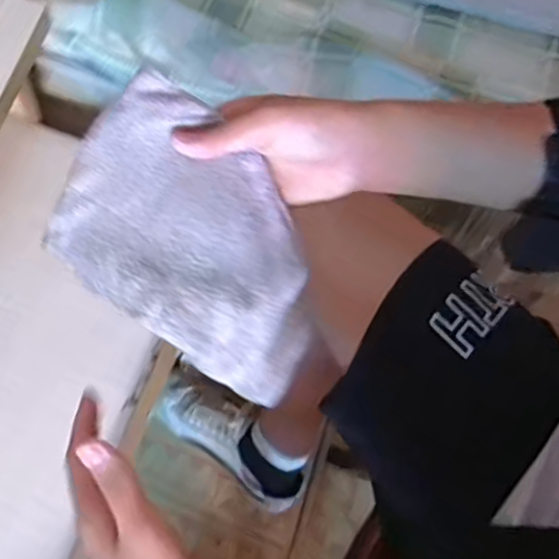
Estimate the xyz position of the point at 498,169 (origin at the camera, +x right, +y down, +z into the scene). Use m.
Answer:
(0.139, -0.073, 0.409)

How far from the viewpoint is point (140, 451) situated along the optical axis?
1.039 metres

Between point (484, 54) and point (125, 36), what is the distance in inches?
17.01

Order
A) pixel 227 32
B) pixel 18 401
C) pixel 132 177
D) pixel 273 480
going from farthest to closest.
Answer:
pixel 273 480, pixel 227 32, pixel 18 401, pixel 132 177

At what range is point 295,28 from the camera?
0.715 meters

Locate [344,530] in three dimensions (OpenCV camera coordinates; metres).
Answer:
(0.097, 0.405, 1.044)

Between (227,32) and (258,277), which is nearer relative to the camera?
(258,277)

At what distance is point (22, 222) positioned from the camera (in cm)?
68.2

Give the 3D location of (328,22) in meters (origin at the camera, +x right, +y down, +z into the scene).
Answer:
(0.058, -0.313, 0.719)

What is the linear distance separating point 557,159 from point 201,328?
0.250m

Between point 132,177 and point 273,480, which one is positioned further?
point 273,480

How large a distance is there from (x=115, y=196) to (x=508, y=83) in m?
0.557

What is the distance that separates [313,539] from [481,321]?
62.9cm

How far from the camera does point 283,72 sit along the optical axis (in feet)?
2.251

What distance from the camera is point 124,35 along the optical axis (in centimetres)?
68.5

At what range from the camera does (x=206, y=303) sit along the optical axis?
381 mm

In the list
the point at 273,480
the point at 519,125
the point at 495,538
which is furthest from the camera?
the point at 273,480

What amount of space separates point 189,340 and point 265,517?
2.420 feet

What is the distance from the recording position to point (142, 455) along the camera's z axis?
1.041 m

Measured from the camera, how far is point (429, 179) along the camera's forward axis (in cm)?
41.4

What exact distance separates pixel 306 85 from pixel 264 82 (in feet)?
0.161

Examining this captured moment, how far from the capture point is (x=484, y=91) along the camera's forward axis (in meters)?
0.731

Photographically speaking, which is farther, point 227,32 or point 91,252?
point 227,32
